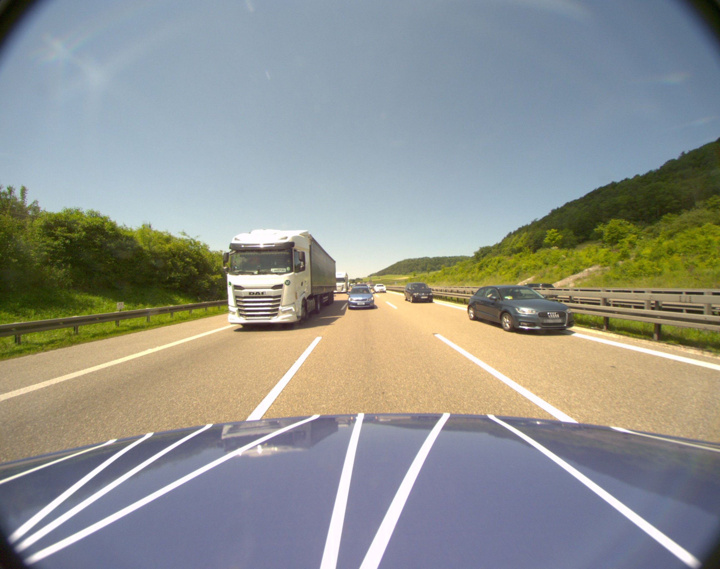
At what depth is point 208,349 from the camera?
6.93 m

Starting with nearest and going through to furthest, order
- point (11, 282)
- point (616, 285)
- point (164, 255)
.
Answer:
point (11, 282), point (164, 255), point (616, 285)

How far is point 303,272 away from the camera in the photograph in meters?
9.11

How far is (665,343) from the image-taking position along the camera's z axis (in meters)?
6.34

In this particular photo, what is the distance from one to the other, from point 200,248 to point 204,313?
738cm

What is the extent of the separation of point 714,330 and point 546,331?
309 centimetres

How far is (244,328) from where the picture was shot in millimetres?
8832

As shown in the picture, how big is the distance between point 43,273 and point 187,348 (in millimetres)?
9821

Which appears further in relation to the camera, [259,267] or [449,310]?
[449,310]

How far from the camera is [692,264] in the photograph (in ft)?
82.8

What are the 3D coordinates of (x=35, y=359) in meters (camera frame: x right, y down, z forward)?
(-8.20, 1.81, 6.36)

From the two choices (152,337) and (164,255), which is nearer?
(152,337)

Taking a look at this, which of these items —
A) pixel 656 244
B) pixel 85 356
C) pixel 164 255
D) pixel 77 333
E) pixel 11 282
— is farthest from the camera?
pixel 656 244

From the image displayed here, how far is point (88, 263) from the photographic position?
12379mm

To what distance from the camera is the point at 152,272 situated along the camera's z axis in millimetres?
16684

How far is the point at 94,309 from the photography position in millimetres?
11494

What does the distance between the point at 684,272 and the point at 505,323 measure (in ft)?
107

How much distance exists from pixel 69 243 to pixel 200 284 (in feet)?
23.6

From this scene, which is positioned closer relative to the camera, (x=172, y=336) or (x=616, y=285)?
(x=172, y=336)

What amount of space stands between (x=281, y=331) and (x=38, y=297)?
10.1 metres

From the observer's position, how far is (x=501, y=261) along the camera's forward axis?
6640 centimetres

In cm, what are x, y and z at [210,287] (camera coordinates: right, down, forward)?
(-1168, 2, 1954)

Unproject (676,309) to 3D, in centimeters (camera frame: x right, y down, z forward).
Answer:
(887, 63, 712)
